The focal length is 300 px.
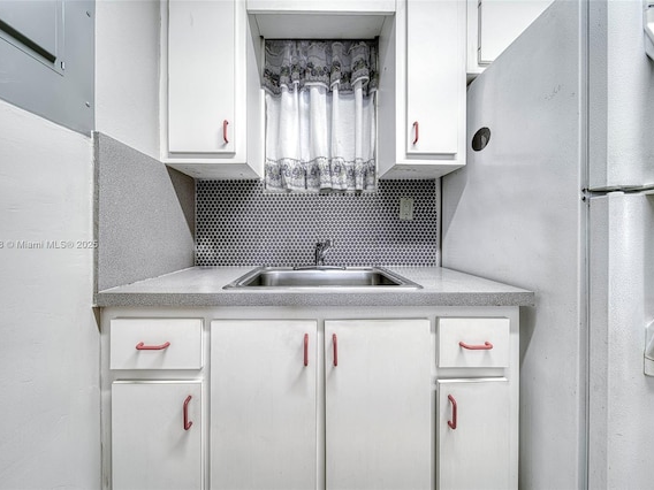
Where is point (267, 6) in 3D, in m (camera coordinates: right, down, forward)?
(-0.26, -1.05, 1.33)

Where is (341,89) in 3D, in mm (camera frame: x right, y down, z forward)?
(77, -862, 1688)

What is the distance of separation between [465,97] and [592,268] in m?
0.90

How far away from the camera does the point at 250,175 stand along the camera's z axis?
1590 millimetres

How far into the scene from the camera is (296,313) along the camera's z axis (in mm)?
1009

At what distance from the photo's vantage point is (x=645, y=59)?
0.80 meters

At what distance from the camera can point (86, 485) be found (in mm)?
914

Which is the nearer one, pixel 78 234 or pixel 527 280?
pixel 78 234

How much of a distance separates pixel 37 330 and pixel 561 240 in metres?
1.45

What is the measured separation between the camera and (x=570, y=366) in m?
0.91

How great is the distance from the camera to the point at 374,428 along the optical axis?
39.7 inches

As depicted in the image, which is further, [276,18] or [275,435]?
[276,18]

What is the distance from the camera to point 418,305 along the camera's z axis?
3.32ft

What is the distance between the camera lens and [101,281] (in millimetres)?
966

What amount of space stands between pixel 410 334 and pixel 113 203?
1089mm

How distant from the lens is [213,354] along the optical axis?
3.23 ft

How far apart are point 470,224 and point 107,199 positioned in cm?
147

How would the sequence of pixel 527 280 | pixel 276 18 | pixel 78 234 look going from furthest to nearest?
pixel 276 18 > pixel 527 280 > pixel 78 234

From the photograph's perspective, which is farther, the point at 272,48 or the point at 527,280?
the point at 272,48

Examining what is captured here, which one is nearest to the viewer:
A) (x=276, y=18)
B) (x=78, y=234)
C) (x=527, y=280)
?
(x=78, y=234)

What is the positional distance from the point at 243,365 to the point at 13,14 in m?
1.05

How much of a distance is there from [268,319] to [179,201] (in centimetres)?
87

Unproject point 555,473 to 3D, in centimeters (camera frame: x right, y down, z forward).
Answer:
(69, 69, 94)
